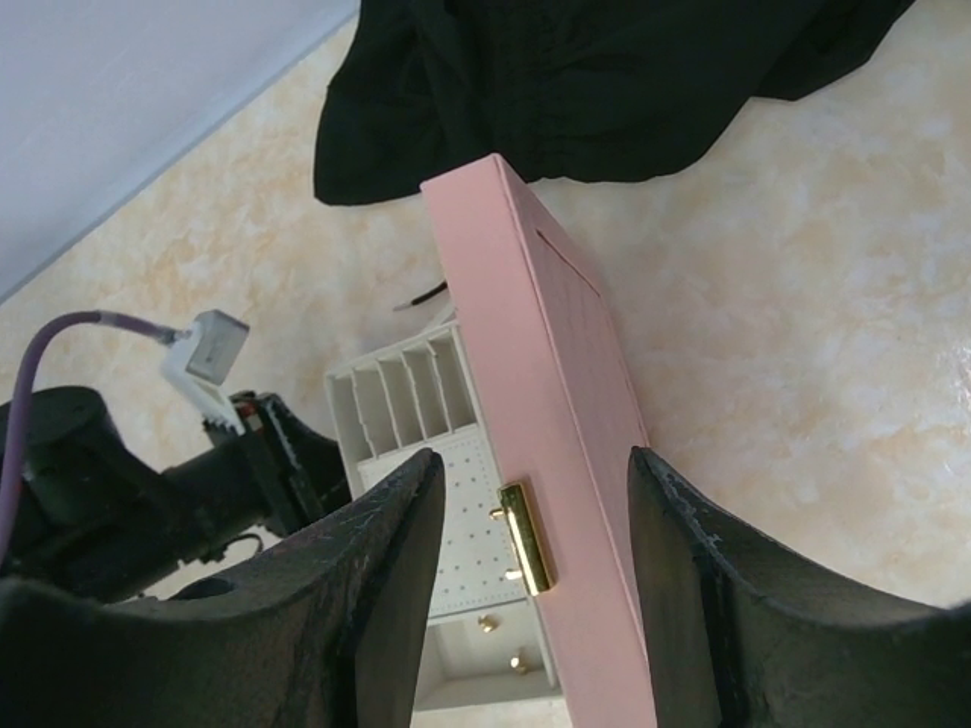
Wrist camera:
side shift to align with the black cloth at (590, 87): 26 mm to the right
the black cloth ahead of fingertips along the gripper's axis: 284 mm
